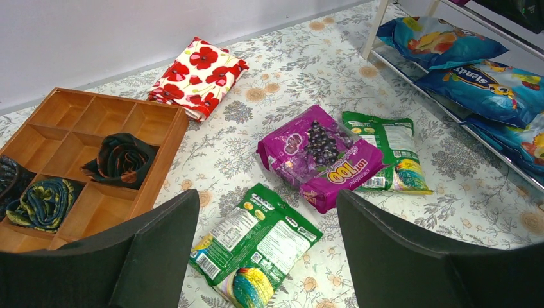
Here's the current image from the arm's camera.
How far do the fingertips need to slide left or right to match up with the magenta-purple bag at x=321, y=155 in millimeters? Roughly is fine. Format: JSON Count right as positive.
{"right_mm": 78}
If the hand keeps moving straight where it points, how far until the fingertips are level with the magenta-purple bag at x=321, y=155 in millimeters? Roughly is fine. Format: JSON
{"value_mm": 201}
